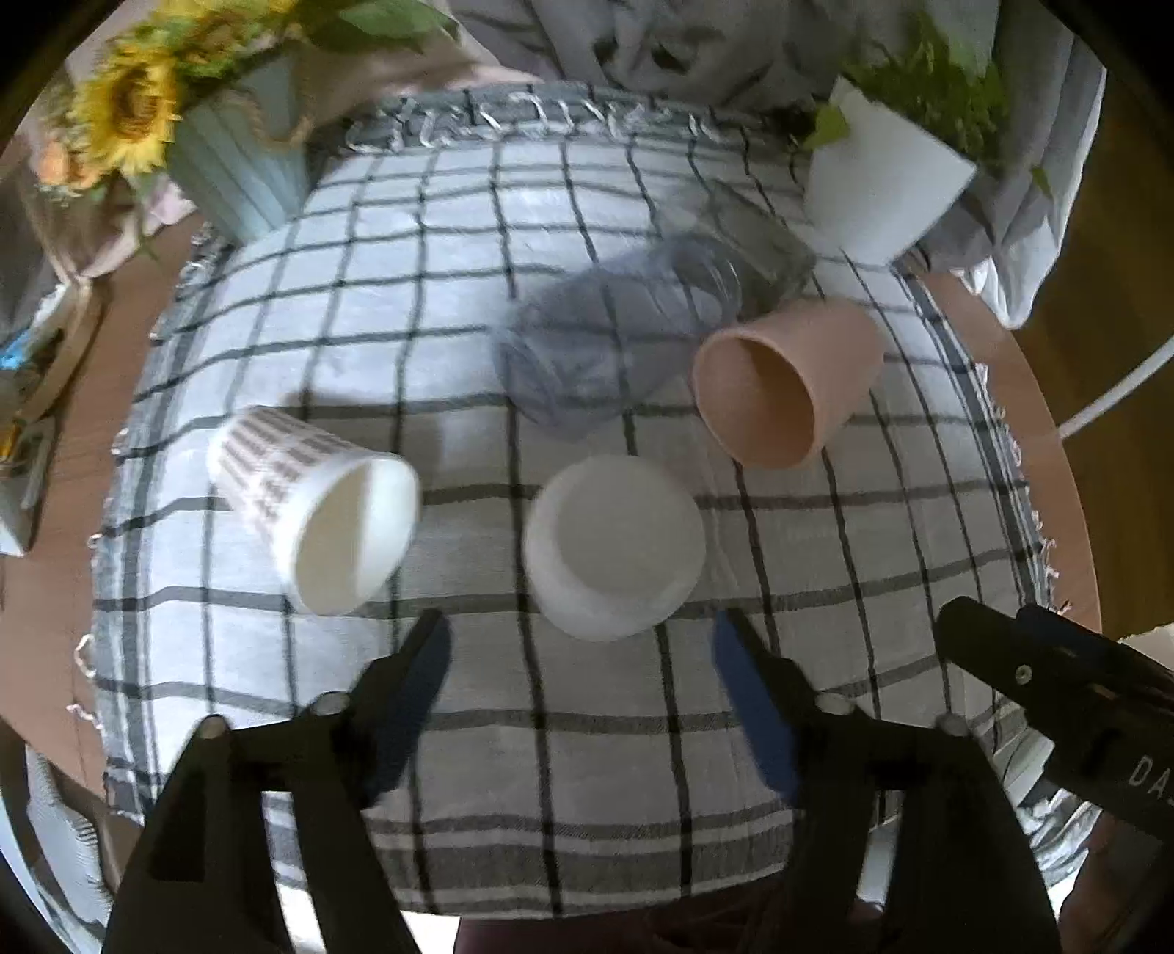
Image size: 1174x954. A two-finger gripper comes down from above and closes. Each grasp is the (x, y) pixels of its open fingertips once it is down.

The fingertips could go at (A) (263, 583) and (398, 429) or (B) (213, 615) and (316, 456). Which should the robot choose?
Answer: A

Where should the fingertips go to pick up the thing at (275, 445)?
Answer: [[245, 556], [340, 415]]

